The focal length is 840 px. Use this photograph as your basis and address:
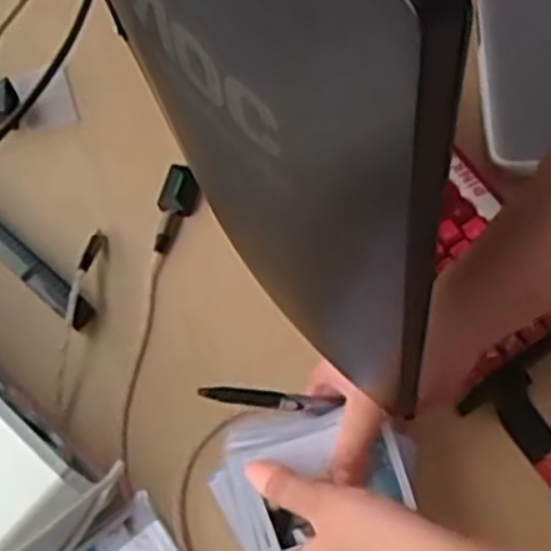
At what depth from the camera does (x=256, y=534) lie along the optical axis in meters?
0.50

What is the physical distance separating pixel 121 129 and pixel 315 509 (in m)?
0.37

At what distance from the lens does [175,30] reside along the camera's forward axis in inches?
9.97

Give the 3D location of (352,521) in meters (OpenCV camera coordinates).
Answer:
(0.041, 0.128, 0.428)

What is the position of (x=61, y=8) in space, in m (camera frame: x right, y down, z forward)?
(-0.167, -0.210, 0.690)

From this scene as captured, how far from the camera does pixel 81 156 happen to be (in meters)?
0.68

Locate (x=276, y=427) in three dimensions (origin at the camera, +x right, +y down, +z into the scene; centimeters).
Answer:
(0.1, 9.4, 51.4)

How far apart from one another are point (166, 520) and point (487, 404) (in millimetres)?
226

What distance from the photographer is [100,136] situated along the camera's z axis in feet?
2.26

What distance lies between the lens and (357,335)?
0.46m

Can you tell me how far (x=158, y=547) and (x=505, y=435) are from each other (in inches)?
9.41

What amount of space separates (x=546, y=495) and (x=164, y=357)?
276 millimetres

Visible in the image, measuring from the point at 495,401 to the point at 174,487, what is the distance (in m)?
0.22

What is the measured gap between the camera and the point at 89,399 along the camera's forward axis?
583 mm

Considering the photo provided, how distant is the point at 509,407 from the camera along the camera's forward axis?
1.827 feet

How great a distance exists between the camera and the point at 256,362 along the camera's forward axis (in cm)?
59.4

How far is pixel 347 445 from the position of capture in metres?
0.47
